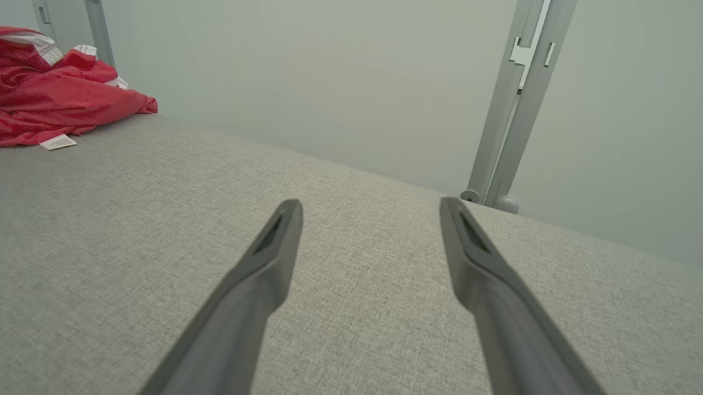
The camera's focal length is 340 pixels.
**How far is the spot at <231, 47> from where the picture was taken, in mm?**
720 mm.

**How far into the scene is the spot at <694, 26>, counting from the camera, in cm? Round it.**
40 cm.

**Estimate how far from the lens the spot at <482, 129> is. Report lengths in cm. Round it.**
About 57 cm from the camera.

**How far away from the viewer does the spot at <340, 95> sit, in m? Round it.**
Depth: 0.66 m.

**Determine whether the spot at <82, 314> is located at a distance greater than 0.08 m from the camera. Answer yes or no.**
yes

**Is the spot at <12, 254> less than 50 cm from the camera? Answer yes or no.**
yes

